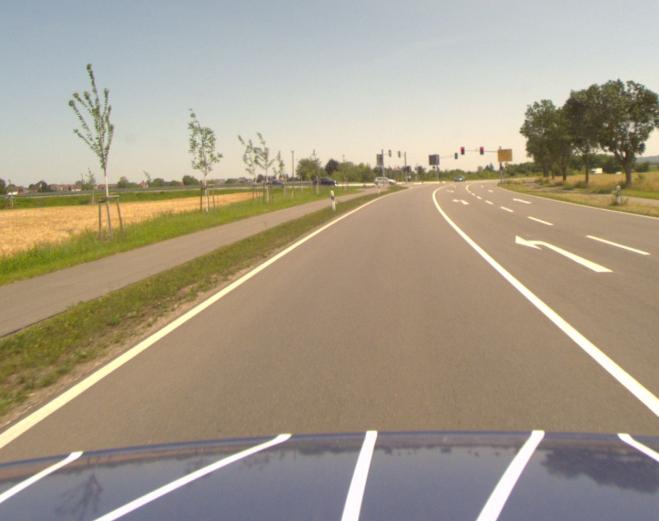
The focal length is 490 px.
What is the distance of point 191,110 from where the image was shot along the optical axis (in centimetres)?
2654

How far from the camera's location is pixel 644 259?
9.00 m

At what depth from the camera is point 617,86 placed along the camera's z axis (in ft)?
123

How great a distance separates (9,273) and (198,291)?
307 inches

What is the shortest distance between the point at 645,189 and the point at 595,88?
8.94m

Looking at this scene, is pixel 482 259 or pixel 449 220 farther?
pixel 449 220

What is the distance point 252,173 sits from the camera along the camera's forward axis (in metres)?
47.3

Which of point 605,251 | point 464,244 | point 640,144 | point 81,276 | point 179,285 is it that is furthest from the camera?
point 640,144

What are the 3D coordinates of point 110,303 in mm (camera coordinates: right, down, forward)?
(-3508, 639, 8519)

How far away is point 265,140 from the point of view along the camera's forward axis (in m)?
37.2

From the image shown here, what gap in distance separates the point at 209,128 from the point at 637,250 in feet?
76.4

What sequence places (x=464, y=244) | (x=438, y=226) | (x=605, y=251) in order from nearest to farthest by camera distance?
(x=605, y=251) → (x=464, y=244) → (x=438, y=226)

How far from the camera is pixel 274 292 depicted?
7.58 metres

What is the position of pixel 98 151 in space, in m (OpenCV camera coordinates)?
(-8.39, -4.09, 18.46)

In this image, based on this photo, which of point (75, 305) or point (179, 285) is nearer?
point (179, 285)

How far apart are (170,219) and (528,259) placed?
18.6m

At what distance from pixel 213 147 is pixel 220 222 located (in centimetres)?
578

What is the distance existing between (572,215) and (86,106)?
18497mm

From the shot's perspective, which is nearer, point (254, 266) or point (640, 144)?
point (254, 266)

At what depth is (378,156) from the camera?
7535 centimetres

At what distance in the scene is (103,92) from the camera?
18034 mm

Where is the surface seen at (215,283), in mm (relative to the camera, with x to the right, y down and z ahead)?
(-1805, 332, 8335)

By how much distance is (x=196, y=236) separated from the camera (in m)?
19.6
